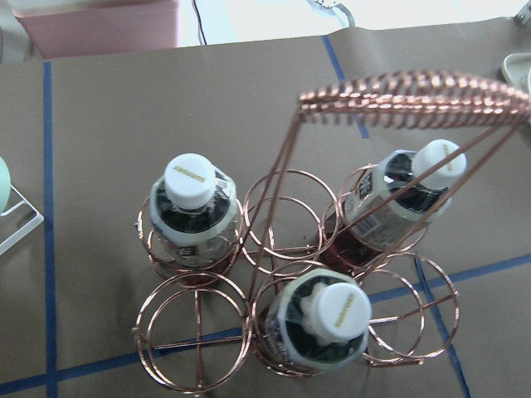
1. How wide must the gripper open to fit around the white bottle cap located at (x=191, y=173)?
29 mm
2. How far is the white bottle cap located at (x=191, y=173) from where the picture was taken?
228 mm
